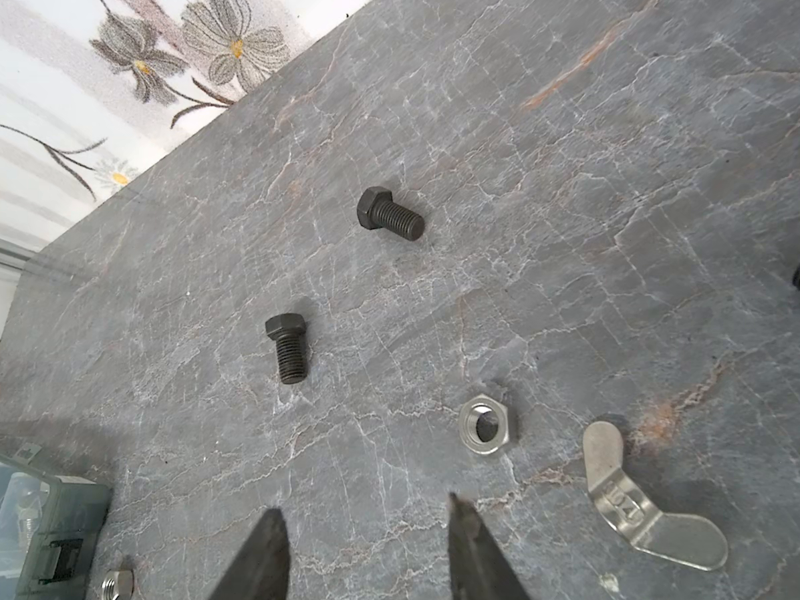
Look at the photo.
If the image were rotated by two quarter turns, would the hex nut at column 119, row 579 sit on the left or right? Right.
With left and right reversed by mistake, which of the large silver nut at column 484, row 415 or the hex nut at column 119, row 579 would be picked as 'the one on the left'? The large silver nut.
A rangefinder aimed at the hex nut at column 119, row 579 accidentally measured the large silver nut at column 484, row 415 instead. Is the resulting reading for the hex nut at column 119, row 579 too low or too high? Too low.
